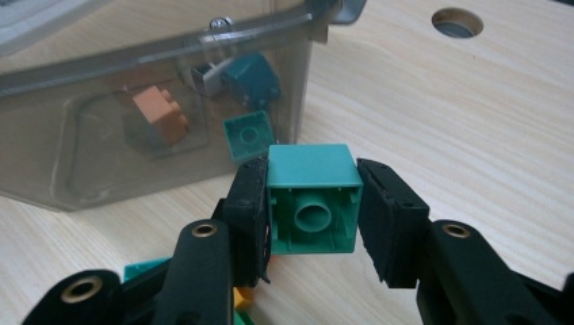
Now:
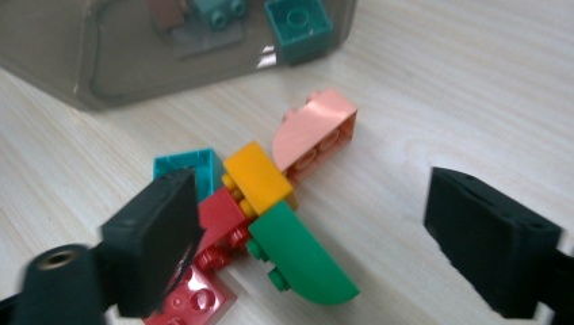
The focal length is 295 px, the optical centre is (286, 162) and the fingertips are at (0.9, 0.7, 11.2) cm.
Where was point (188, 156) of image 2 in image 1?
[155, 262]
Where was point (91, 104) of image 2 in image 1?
[66, 203]
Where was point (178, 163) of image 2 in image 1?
[145, 268]
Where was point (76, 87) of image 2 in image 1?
[53, 188]
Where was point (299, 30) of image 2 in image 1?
[250, 146]
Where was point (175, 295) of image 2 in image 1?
out of view
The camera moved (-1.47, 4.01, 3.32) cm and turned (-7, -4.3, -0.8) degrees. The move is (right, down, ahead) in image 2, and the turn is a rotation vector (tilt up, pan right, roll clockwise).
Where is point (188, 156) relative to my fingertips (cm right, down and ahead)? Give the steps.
Match in image 1: (155, 262)
Lens distortion: small
Without the rotation = (155, 262) rotated by (7, 4.3, 0.8) degrees = (183, 219)
Shift in y = 219 - 156 = 63 px
Pixels from centre = 219 - 162 = 57 px
Depth = (focal length · move down - pixels from centre · move ahead) / shift = (295 · 4.01 - 57 · 3.32) / 63 = (1182.95 - 189.24) / 63 = 993.71 / 63 = 15.8 cm
Right of the camera = (x - centre x) · depth / focal length = (188 - 286) · 15.8 / 295 = -5.2 cm
Down from the camera = (y - centre y) · depth / focal length = (156 - 162) · 15.8 / 295 = -0.3 cm
Offset = (right, down, depth) - fingertips = (-5.2, -0.3, 15.8) - (0.9, 0.7, 11.2) = (-6.1, -1.0, 4.6) cm
Would closing now pinch that exact spot? no
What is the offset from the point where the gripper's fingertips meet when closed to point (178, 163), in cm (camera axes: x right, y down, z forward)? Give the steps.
Match in image 1: (145, 268)
Lens distortion: small
Without the rotation = (145, 268) rotated by (7, 4.3, 0.8) degrees = (174, 225)
Shift in y = 225 - 163 = 62 px
Pixels from centre = 225 - 162 = 63 px
Depth = (focal length · move down - pixels from centre · move ahead) / shift = (295 · 4.01 - 63 · 3.32) / 62 = (1182.95 - 209.16) / 62 = 973.79 / 62 = 15.7 cm
Right of the camera = (x - centre x) · depth / focal length = (178 - 286) · 15.7 / 295 = -5.7 cm
Down from the camera = (y - centre y) · depth / focal length = (163 - 162) · 15.7 / 295 = 0.1 cm
Offset = (right, down, depth) - fingertips = (-5.7, 0.1, 15.7) - (0.9, 0.7, 11.2) = (-6.6, -0.6, 4.5) cm
Would closing now pinch that exact spot? no
